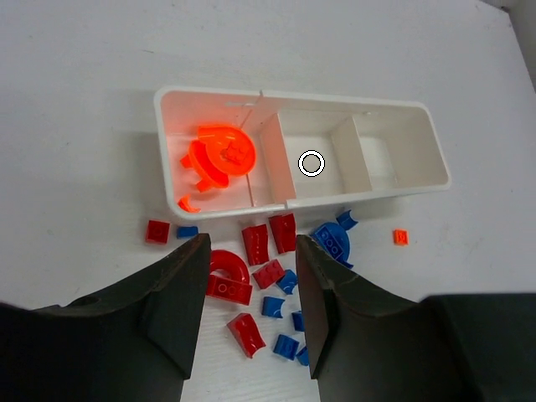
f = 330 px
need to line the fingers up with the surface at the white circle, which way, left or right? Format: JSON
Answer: {"answer": "right"}
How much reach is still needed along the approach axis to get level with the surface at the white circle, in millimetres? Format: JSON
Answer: {"answer_mm": 165}
